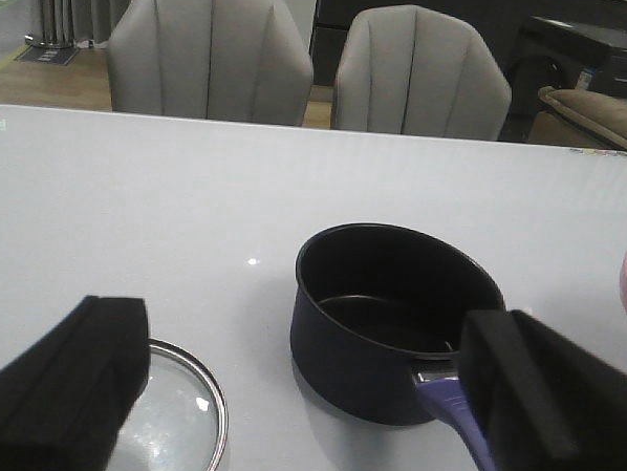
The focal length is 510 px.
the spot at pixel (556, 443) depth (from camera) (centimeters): 7.2
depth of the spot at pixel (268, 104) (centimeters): 129.0
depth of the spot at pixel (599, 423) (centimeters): 7.2
